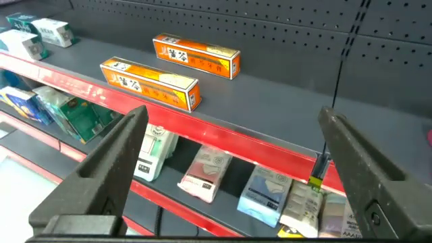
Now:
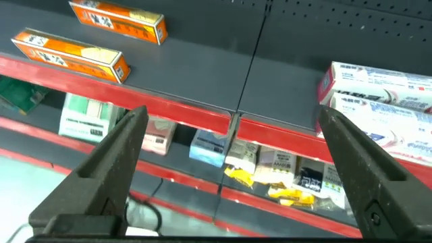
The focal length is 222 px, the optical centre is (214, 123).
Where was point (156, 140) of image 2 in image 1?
[203, 185]
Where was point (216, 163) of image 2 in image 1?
[268, 221]
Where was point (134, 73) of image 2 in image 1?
[205, 104]
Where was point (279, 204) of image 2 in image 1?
out of view
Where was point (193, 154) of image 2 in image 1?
[242, 206]
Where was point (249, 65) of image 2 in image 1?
[331, 105]
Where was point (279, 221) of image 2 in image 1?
out of view
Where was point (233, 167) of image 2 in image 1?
[288, 228]
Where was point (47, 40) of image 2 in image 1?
[130, 66]
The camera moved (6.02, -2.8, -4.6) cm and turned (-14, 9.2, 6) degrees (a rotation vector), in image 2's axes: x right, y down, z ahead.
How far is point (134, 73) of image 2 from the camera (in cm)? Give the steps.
Match in image 1: (205, 104)
Lens distortion: small
Without the rotation = (205, 104) rotated by (14, -9.2, -6) degrees = (162, 49)
Parallax in x = 162 - 134 = 28 px
Pixels from centre = 162 - 214 = -52 px
Depth = (focal length * move right - pixels from centre * move ahead) / parallax = (222 * 6.02 - (-52) * (-4.6)) / 28 = (1336.44 - 239.2) / 28 = 1097.24 / 28 = 39.2 cm
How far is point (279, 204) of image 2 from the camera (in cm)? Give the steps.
Match in image 1: out of view, so can't triangulate
Depth by eye ≈ 69.2 cm
